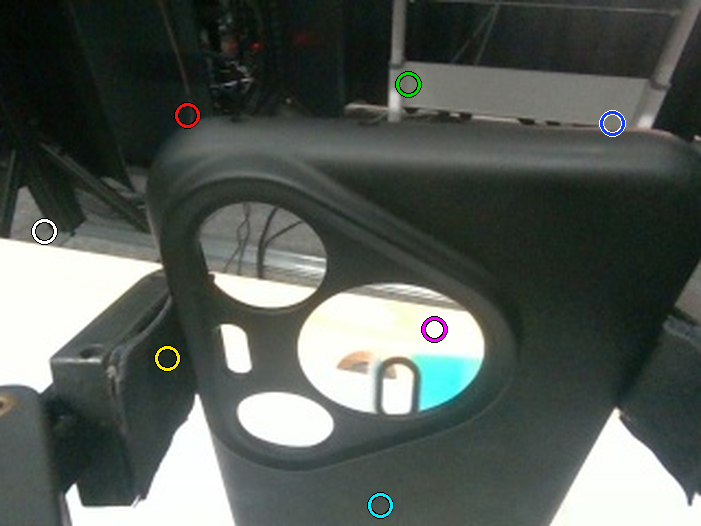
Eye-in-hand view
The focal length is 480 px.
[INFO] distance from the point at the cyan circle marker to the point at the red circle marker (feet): 5
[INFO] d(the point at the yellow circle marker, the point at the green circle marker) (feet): 5
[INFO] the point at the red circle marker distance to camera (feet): 5
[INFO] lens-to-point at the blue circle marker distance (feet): 5
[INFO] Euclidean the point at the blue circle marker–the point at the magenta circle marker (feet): 5
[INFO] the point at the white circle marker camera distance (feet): 5
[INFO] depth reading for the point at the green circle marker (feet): 5
